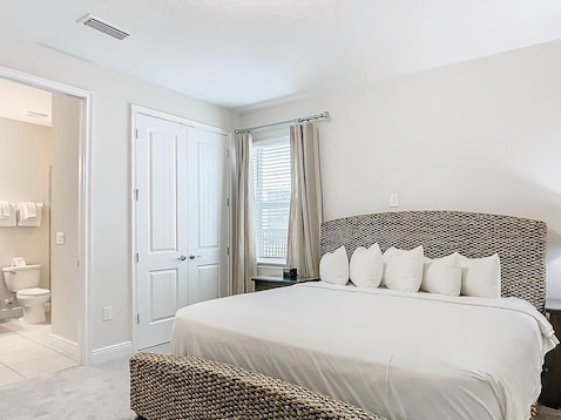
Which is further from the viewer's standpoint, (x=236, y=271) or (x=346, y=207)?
(x=236, y=271)

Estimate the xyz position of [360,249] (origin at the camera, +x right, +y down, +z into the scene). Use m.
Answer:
(0.73, 0.36, 3.52)

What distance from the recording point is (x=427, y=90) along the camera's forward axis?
3583 mm

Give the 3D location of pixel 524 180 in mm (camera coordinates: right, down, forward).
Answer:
(1954, -238, 3048)

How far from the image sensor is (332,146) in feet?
13.7

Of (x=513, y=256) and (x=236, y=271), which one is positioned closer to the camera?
(x=513, y=256)

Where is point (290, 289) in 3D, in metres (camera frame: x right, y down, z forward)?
(0.09, 0.65, 3.17)

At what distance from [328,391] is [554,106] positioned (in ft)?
9.19

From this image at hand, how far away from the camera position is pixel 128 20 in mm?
2892

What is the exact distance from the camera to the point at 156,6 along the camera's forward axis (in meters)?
2.69

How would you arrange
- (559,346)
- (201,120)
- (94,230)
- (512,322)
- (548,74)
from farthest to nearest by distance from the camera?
(201,120), (94,230), (548,74), (559,346), (512,322)

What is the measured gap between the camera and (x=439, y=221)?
327cm

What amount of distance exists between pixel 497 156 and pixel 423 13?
1.34 metres

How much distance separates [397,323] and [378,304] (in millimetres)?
514

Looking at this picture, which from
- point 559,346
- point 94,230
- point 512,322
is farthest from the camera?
point 94,230

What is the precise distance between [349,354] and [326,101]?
318cm

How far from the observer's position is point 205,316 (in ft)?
7.47

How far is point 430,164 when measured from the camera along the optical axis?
3542 millimetres

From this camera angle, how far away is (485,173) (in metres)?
3.24

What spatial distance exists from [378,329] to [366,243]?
188cm

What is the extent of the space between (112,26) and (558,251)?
12.1ft

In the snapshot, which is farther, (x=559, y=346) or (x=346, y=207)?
(x=346, y=207)

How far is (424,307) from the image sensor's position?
91.5 inches
